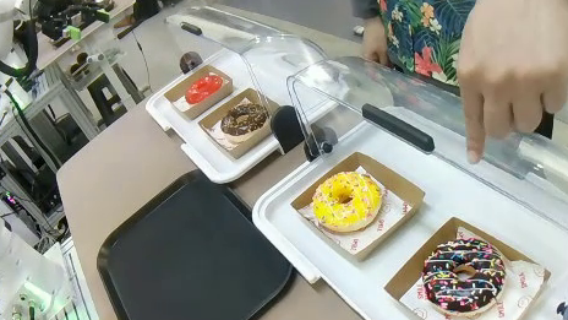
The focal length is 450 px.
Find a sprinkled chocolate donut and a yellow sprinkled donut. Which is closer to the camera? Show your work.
Sprinkled chocolate donut: pixel (464, 269), depth ≈ 46.9 cm
Yellow sprinkled donut: pixel (348, 201), depth ≈ 58.1 cm
Compare the depths: 46.9 < 58.1
Closer: sprinkled chocolate donut
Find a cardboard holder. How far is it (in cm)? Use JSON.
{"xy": [410, 194], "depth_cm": 55.2}
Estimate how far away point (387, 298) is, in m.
0.501
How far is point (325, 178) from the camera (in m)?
0.612
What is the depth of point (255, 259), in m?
0.600
